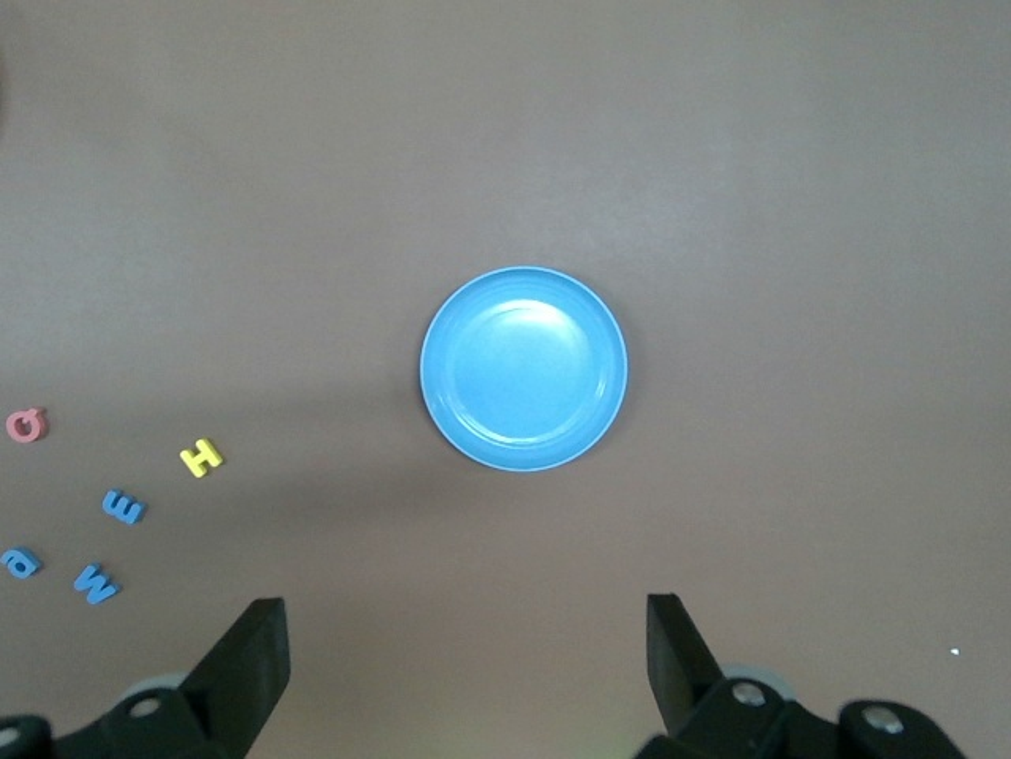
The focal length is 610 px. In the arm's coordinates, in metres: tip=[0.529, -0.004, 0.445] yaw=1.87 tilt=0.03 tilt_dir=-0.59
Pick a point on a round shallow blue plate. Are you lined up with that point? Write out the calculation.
Round shallow blue plate: pixel (525, 359)
Spot straight below the gripper: (503, 382)
Gap right in the picture ≈ 0.021 m
Gap up in the picture ≈ 0.023 m
Picture right, in the arm's axes = (cos(yaw), sin(yaw)) = (cos(1.87), sin(1.87)) = (-0.295, 0.956)
Picture up, in the arm's axes = (-sin(yaw), cos(yaw)) = (-0.956, -0.295)
Move = gap right × picture right + gap up × picture up = 0.021 × (-0.295, 0.956) + 0.023 × (-0.956, -0.295) = (-0.028, 0.013) m
Goal = tip + move = (0.529, -0.004) + (-0.028, 0.013) = (0.501, 0.009) m
Distance to move = √((-0.028)² + 0.013²) = 0.031 m
Lined up (within 0.02 m)? 0.031 ≥ 0.02, so no
